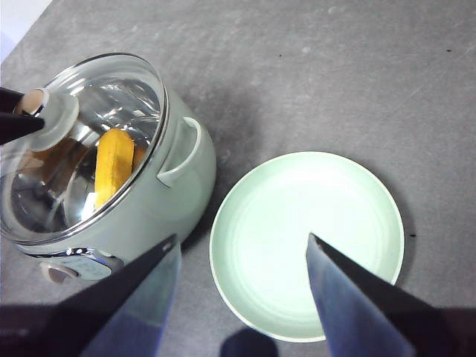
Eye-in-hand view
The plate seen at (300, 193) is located 10 in from the end effector's fingertips.
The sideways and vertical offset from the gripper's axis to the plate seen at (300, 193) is 3 in right and 3 in down.
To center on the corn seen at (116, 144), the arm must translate left.
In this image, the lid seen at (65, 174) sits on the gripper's left.
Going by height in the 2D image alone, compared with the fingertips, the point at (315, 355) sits lower.
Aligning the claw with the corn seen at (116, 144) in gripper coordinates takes 6 in left and 2 in down.
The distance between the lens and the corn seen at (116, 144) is 17 in.
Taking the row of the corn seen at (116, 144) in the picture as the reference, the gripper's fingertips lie below it.
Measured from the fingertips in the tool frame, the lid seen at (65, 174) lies 9 in left, 3 in down and 12 in forward.
